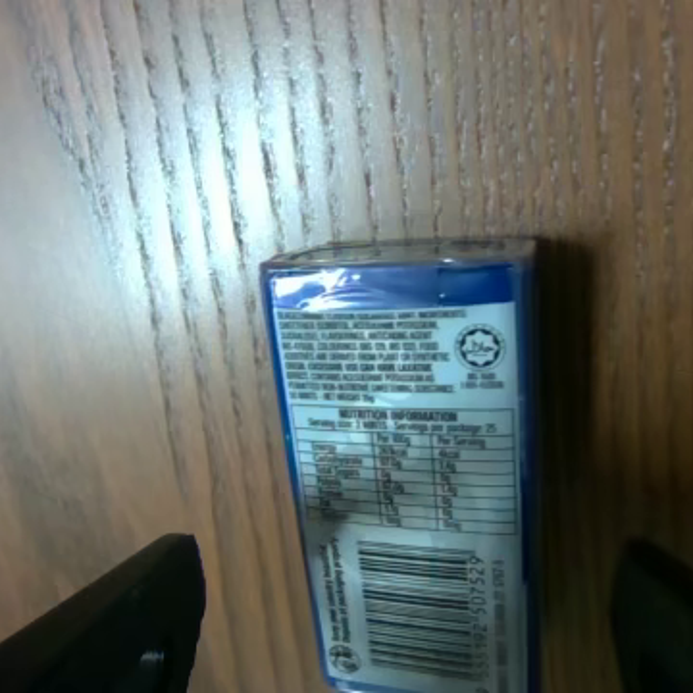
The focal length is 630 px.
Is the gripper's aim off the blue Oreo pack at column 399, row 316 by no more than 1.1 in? nope
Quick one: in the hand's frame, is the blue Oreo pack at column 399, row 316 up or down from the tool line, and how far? 1.5 in up
